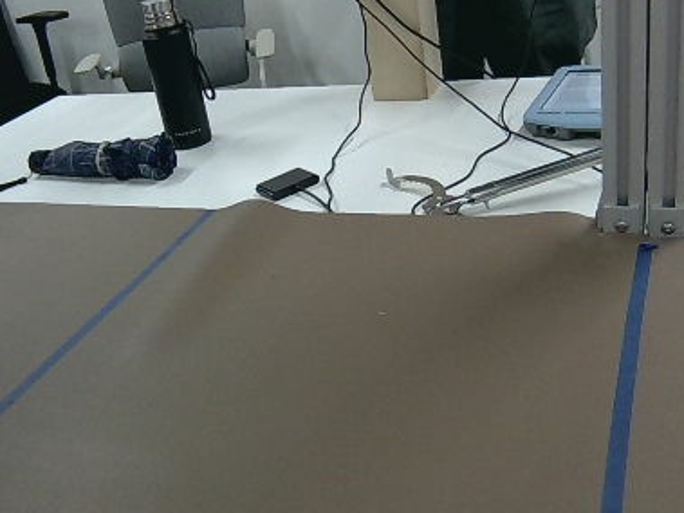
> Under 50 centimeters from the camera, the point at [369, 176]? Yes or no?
No
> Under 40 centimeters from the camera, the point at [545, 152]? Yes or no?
No
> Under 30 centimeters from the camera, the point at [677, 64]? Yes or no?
No
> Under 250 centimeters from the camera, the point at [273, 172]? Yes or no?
Yes
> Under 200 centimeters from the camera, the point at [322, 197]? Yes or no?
Yes
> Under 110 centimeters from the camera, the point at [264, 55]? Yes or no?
No
